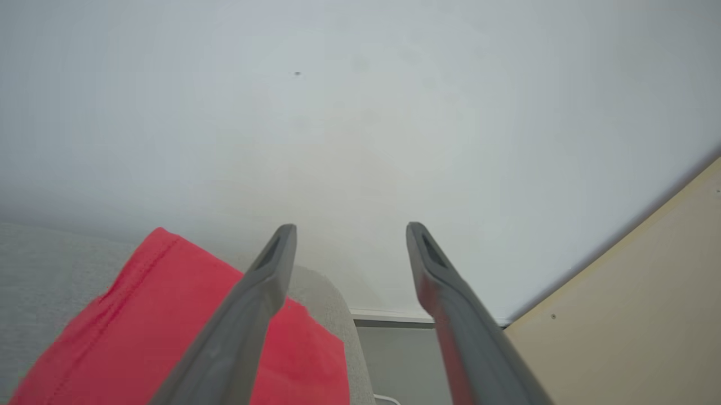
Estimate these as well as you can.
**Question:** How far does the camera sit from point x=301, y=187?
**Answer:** around 418 millimetres

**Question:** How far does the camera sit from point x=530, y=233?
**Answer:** around 520 millimetres

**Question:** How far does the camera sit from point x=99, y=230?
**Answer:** around 420 millimetres

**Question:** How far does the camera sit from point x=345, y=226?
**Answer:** around 476 millimetres

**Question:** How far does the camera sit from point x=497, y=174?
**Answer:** around 436 millimetres

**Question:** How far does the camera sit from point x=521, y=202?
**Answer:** around 473 millimetres

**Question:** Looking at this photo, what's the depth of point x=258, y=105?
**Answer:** around 345 millimetres

